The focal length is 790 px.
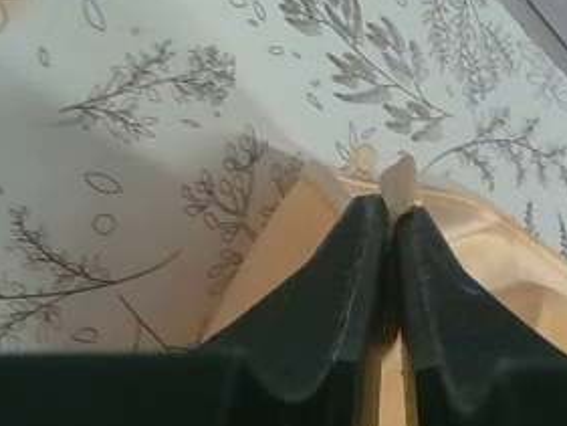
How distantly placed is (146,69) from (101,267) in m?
0.056

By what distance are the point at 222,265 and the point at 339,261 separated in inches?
5.77

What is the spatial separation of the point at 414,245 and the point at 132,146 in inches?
5.07

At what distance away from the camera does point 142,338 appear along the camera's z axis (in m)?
0.241

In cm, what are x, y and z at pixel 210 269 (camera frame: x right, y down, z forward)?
(-2.1, 1.7, 25.2)

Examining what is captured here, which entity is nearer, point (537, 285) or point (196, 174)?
point (196, 174)

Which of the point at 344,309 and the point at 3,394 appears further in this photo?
the point at 344,309

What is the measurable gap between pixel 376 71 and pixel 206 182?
80 mm

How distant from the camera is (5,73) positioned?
0.202 meters

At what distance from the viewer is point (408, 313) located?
0.094 meters

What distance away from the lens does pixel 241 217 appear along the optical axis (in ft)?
0.841

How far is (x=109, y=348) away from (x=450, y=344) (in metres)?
0.167

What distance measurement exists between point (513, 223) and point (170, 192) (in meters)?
0.176

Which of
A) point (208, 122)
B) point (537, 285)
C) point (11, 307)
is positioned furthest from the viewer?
point (537, 285)

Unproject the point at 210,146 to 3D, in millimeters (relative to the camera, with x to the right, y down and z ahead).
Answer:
(-21, -20, 244)

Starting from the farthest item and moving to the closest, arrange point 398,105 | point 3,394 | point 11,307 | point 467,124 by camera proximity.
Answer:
point 467,124 > point 398,105 > point 11,307 > point 3,394

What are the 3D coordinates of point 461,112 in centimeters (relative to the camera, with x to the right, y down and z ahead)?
(7.4, -4.2, 32.1)

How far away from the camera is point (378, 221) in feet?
0.427

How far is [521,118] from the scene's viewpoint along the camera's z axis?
0.351m

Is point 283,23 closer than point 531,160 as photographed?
Yes

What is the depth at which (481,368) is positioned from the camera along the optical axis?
0.074 metres

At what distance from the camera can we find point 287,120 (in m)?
0.261

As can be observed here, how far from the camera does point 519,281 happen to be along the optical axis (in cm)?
35.0
